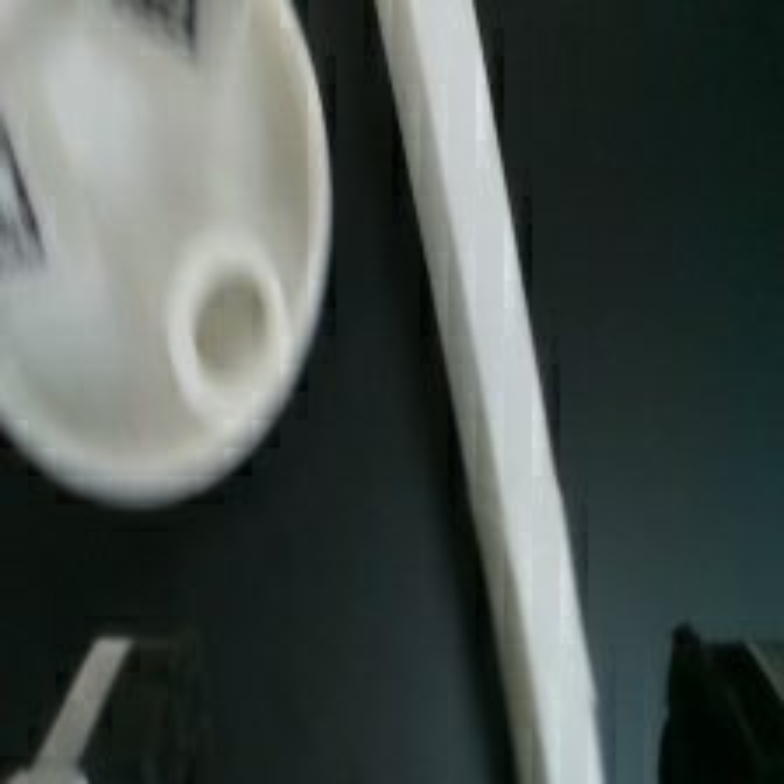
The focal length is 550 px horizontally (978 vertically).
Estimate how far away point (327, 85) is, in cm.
19.1
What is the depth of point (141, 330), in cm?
17.0
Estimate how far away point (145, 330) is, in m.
0.171
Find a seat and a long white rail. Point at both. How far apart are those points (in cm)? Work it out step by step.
Seat: pixel (141, 211), depth ≈ 16.9 cm
Long white rail: pixel (484, 386), depth ≈ 18.3 cm
Difference in the image plane ≈ 11.1 cm
Depth difference = 18.3 - 16.9 = 1.4 cm
Distance = √(difference in the image plane² + depth difference²) = √(11.1² + 1.4²) = 11.2 cm
